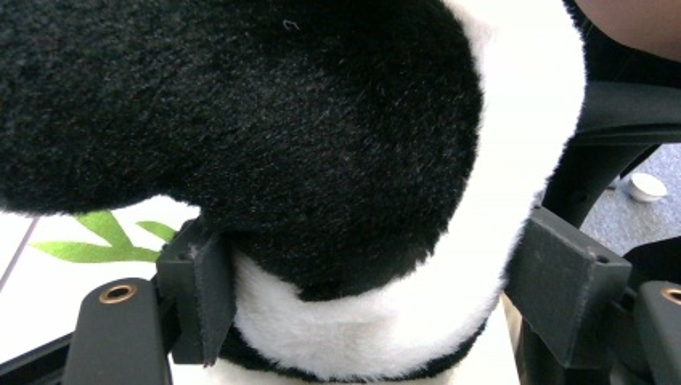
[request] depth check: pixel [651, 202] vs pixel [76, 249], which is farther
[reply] pixel [651, 202]
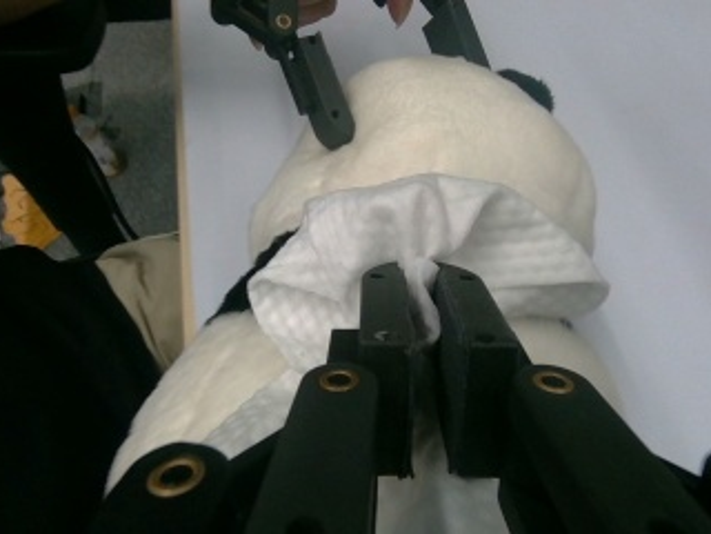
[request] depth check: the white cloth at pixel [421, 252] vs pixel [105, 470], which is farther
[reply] pixel [105, 470]
